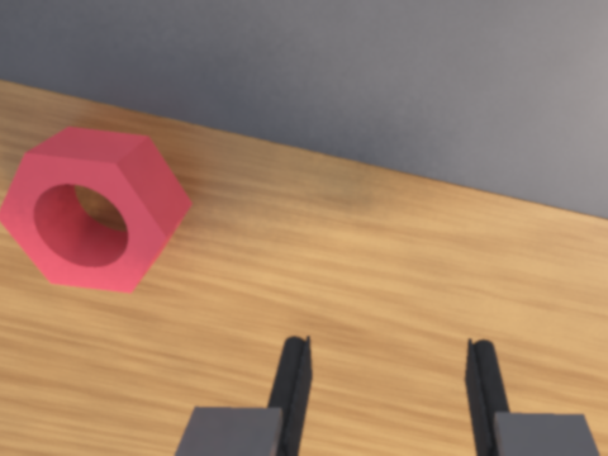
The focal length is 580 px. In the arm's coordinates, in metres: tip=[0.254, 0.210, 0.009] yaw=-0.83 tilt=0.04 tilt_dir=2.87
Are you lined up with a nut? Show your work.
Nut: at (72, 229)
Going straight down, the gripper lands at: (395, 239)
Offset right in the picture ≈ -0.092 m
Offset up in the picture ≈ 0.005 m
Picture right, in the arm's axes = (cos(yaw), sin(yaw)) = (cos(-0.83), sin(-0.83)) = (0.675, -0.738)
Picture up, in the arm's axes = (-sin(yaw), cos(yaw)) = (0.738, 0.675)
Move = offset right × picture right + offset up × picture up = -0.092 × (0.675, -0.738) + 0.005 × (0.738, 0.675) = (-0.058, 0.071) m
Goal = tip + move = (0.254, 0.210) + (-0.058, 0.071) = (0.196, 0.281) m
Distance to move = √((-0.058)² + 0.071²) = 0.092 m
Lined up (within 0.02 m)? 0.092 ≥ 0.02, so no
